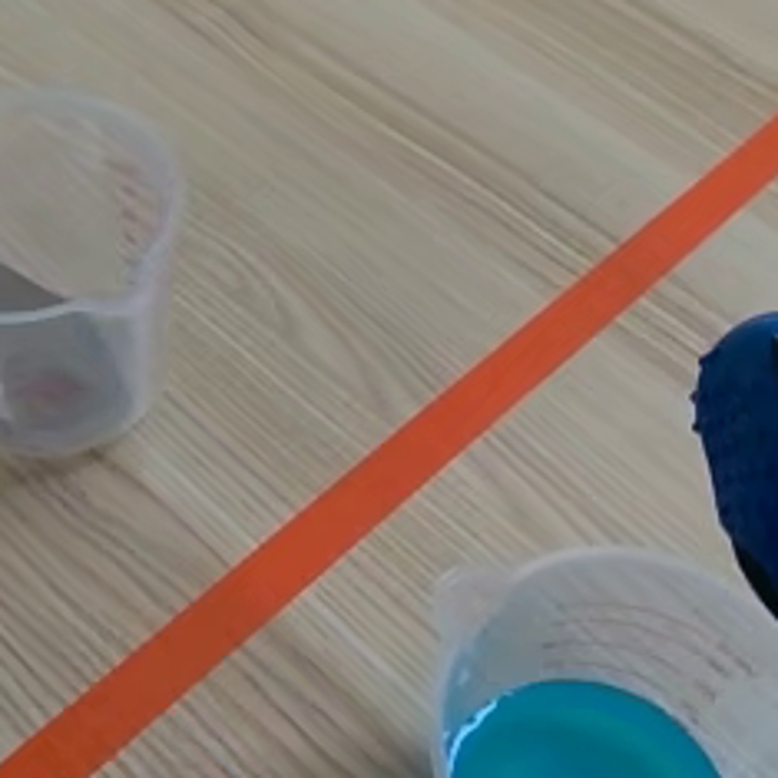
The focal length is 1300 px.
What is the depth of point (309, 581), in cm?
39.7
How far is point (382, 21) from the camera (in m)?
0.559
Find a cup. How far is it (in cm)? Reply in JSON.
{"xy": [51, 180], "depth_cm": 42.7}
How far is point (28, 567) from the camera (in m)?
0.397
